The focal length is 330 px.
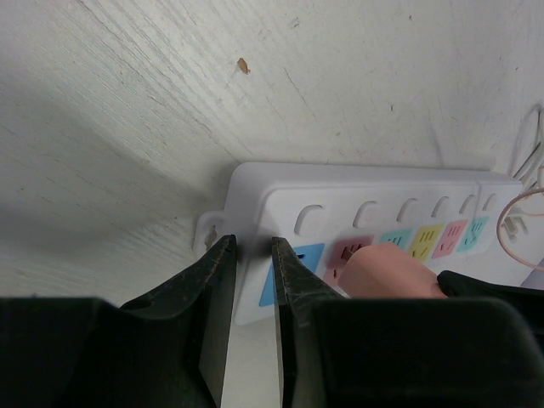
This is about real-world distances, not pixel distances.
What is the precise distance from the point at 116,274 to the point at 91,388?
4.58 inches

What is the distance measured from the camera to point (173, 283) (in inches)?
3.58

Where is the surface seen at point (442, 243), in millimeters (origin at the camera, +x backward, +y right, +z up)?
(-259, 138, -28)

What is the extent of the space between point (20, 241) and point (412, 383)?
13.5cm

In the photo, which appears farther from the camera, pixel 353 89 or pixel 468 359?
pixel 353 89

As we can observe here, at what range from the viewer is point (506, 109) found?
283 mm

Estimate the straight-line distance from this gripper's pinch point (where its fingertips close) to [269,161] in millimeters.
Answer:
43

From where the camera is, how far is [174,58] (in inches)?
4.68

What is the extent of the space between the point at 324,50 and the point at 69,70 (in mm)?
105

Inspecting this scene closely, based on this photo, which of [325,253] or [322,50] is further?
[325,253]

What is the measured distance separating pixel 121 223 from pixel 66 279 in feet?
0.104

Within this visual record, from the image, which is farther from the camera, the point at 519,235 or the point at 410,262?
the point at 519,235

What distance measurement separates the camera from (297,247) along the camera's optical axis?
0.159 meters

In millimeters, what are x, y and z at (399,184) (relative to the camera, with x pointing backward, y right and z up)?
(-188, 76, 13)

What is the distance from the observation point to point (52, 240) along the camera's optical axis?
12.5 cm

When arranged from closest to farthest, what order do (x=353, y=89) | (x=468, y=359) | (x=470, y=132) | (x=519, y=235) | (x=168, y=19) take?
(x=468, y=359) < (x=168, y=19) < (x=353, y=89) < (x=470, y=132) < (x=519, y=235)

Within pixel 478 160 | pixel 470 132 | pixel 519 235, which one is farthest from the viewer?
pixel 519 235

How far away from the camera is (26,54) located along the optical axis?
9.6 centimetres

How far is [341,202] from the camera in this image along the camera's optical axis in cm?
16.3

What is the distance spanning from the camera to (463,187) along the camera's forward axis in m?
0.235

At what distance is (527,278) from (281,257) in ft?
2.900

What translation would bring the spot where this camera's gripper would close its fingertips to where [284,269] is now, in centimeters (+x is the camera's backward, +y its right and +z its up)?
(4.7, 1.1, -0.3)

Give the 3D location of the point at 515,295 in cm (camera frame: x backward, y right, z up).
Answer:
(-16.3, 12.4, -4.4)

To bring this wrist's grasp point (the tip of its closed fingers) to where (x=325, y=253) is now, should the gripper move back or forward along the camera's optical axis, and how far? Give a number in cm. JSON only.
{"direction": "forward", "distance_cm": 2.5}

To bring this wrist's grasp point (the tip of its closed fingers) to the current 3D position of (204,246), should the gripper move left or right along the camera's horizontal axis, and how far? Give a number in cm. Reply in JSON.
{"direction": "left", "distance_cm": 2.5}

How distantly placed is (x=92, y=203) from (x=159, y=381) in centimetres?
8.7

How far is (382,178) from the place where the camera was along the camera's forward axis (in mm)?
184
